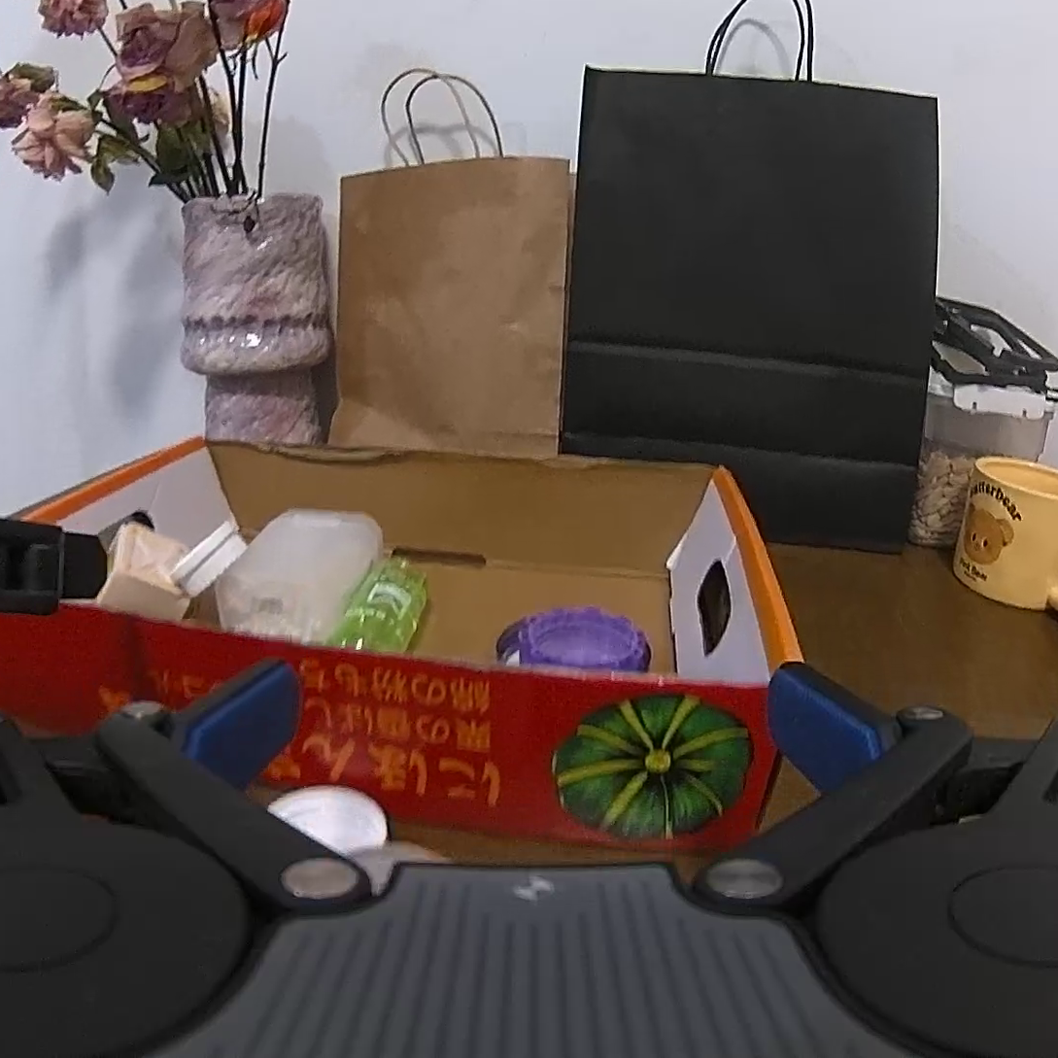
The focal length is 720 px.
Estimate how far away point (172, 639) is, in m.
0.213
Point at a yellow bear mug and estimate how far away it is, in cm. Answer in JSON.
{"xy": [1032, 529], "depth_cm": 37.4}
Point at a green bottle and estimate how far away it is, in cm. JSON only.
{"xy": [385, 608], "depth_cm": 31.5}
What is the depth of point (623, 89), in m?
0.444
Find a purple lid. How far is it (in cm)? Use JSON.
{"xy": [590, 638], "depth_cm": 31.0}
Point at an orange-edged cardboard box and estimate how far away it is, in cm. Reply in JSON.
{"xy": [665, 757], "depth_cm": 20.2}
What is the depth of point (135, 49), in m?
0.392
